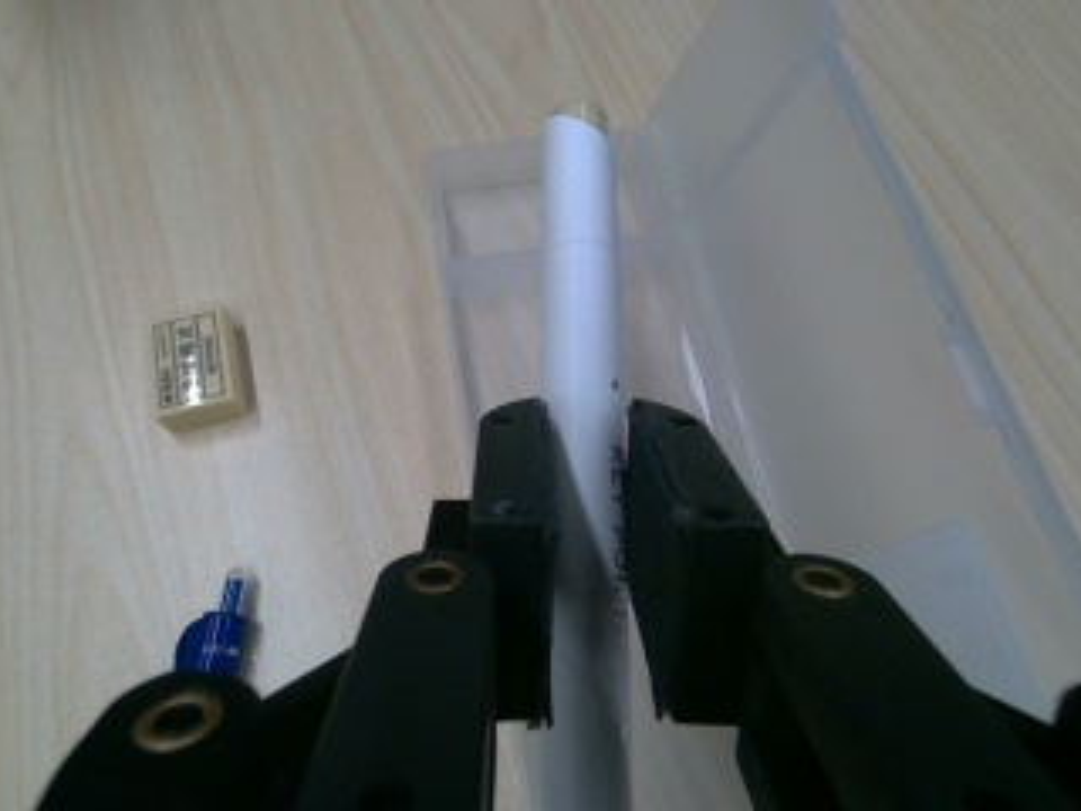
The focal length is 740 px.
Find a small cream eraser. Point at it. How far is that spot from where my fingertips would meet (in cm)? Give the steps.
Where the fingertips would meet: pixel (570, 448), depth ≈ 11.2 cm
Small cream eraser: pixel (200, 386), depth ≈ 20.3 cm
Forward = object depth - fingertip depth = 20.3 - 11.2 = 9.1 cm
Right of the fingertips ≈ -9.5 cm
Down from the fingertips ≈ -1.2 cm
Straight-line distance = √(forward² + right² + down²) = √(9.1² + (-9.5)² + (-1.2)²) = 13.2 cm
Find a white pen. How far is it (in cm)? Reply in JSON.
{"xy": [586, 741], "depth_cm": 8.2}
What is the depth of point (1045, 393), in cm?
22.4
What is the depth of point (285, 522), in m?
0.202
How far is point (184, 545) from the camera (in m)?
0.198
